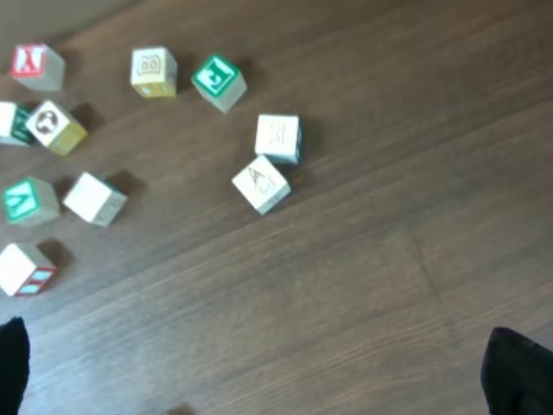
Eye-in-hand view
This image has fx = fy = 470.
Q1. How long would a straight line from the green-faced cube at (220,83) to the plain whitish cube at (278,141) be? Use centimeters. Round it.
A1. 7 centimeters

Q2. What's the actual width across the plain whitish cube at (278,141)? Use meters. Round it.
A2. 0.03 meters

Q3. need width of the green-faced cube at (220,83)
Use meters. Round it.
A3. 0.04 meters

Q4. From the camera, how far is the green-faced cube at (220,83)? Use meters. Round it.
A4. 0.37 meters

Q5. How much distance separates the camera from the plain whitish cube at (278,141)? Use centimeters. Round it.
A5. 35 centimeters

